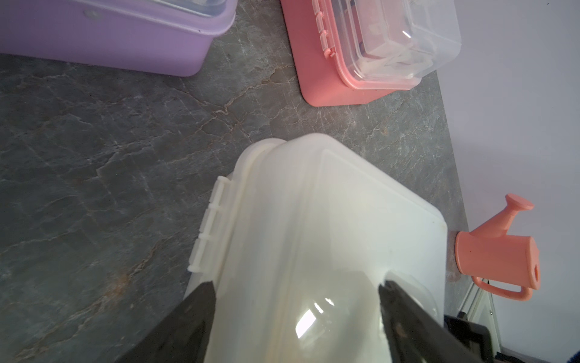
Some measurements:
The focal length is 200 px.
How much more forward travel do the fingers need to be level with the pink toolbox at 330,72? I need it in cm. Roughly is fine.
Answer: The pink toolbox at 330,72: 16 centimeters.
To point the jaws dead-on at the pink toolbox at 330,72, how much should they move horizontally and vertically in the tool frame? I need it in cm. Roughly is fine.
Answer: The sideways and vertical offset from the gripper's axis to the pink toolbox at 330,72 is 4 centimeters to the right and 8 centimeters up.
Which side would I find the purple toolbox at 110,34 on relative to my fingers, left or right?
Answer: It's left for the purple toolbox at 110,34.
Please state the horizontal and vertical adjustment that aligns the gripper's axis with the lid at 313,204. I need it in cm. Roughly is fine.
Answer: In the gripper frame, pointing the fingers straight at the lid at 313,204 calls for a shift of 1 centimeter to the right and 4 centimeters up.
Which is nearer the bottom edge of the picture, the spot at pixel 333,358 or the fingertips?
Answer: The spot at pixel 333,358 is closer to the bottom edge than the fingertips.
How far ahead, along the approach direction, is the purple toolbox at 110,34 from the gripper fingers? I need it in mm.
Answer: Roughly 76 millimeters.
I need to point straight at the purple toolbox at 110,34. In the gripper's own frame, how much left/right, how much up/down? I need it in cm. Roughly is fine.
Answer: The gripper should go 10 centimeters to the left and 10 centimeters up.
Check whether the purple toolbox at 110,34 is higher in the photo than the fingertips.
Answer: Yes.
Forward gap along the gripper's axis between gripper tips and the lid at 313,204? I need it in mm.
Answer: About 10 millimeters along the axis.
